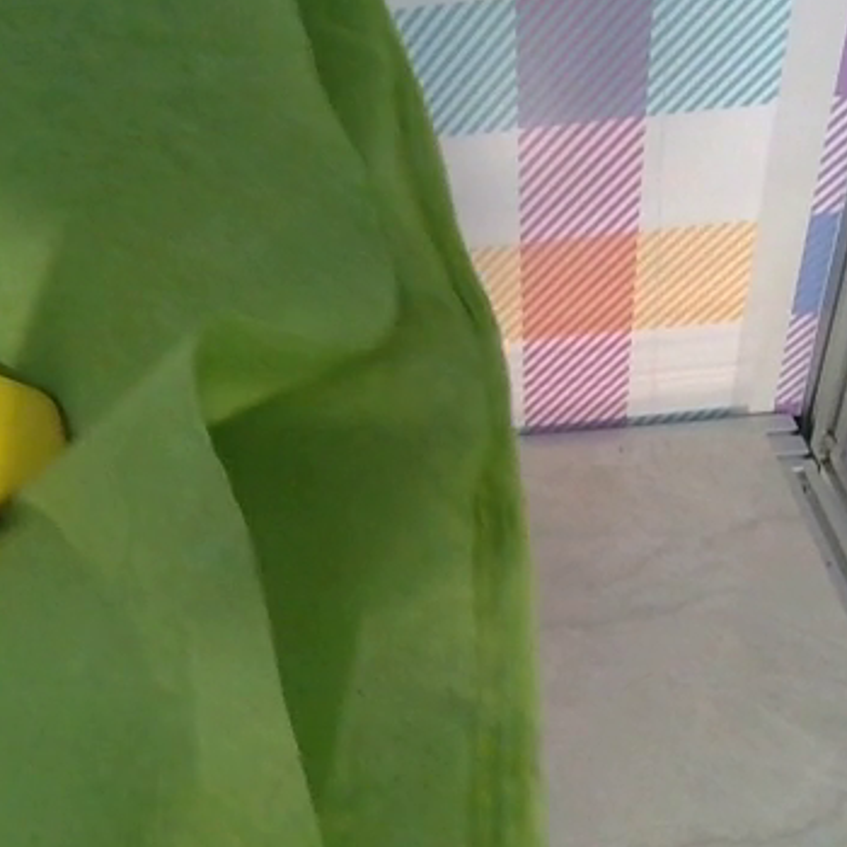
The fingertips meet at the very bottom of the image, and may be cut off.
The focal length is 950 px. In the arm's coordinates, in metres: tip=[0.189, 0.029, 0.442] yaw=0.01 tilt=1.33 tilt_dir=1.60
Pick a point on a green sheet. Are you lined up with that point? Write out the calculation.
Green sheet: pixel (117, 163)
Where the gripper would land if lowered vertically: below the picture
Error right in the picture ≈ -0.036 m
Error up in the picture ≈ 0.082 m
Picture right, in the arm's axes = (cos(yaw), sin(yaw)) = (cos(0.01), sin(0.01)) = (1.000, 0.010)
Picture up, in the arm's axes = (-sin(yaw), cos(yaw)) = (-0.010, 1.000)
Move = error right * picture right + error up * picture up = -0.036 * (1.000, 0.010) + 0.082 * (-0.010, 1.000) = (-0.037, 0.082) m
Target = tip + move = (0.189, 0.029) + (-0.037, 0.082) = (0.152, 0.111) m
Distance to move = sqrt((-0.037)^2 + 0.082^2) = 0.090 m
Lined up (within 0.02 m)? 0.090 >= 0.02, so no
